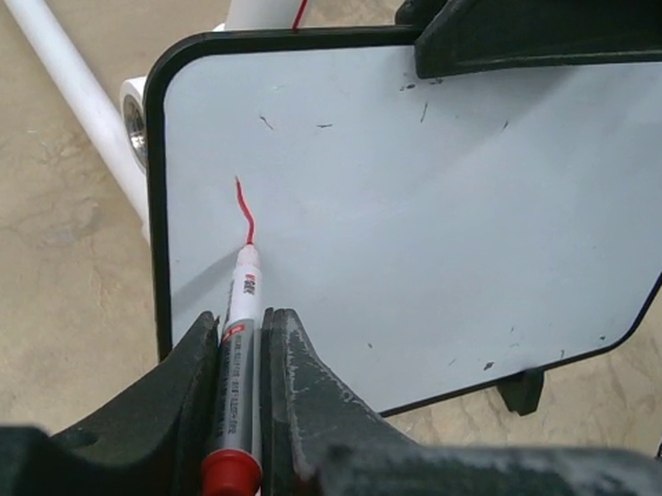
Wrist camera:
1. When you look at this picture and think about how far things are from the camera, which would you say is nearer, the marker at (246, 290) or pixel (117, 250)?
[A] the marker at (246, 290)
[B] pixel (117, 250)
[A] the marker at (246, 290)
2. Which of these is closer to the viewer: pixel (149, 159) or the whiteboard at (462, 204)?
[A] the whiteboard at (462, 204)
[B] pixel (149, 159)
[B] pixel (149, 159)
3. How far from the whiteboard at (462, 204) is the marker at (246, 290)?
[A] 0.064 m
[B] 0.045 m
[C] 0.091 m
[D] 0.129 m
[D] 0.129 m
4. Camera-wise, pixel (188, 391) or pixel (654, 44), which is closer?
[A] pixel (188, 391)
[B] pixel (654, 44)
[A] pixel (188, 391)
5. Looking at this photo, what's the depth of pixel (320, 375)?
[A] 0.100 m
[B] 0.061 m
[A] 0.100 m
